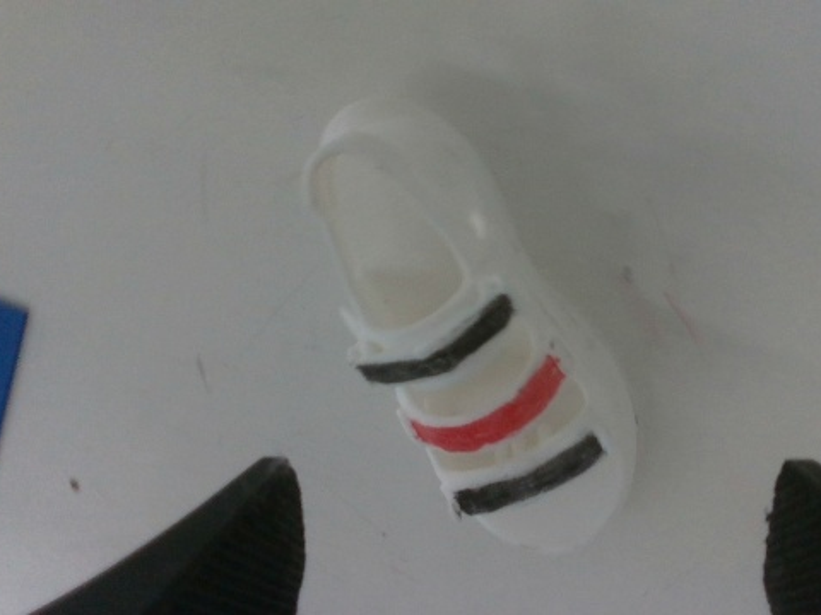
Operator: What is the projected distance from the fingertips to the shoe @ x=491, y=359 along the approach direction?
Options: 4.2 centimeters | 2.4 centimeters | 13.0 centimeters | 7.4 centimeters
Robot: 7.4 centimeters
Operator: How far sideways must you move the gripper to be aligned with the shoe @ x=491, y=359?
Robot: left 0.8 centimeters
